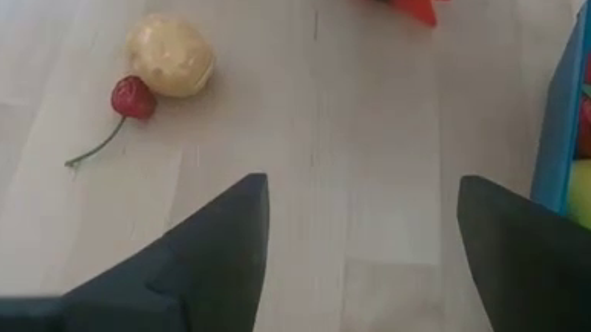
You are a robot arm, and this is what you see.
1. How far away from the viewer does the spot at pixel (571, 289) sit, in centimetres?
6.6 centimetres.
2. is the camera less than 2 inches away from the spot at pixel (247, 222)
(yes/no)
No.
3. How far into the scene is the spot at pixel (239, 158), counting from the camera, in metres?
0.276 metres.
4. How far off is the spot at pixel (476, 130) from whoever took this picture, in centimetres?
27.0 centimetres.
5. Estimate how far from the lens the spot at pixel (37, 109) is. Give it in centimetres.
29.7 centimetres.
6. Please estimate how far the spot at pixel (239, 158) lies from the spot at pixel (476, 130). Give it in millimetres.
133 millimetres.
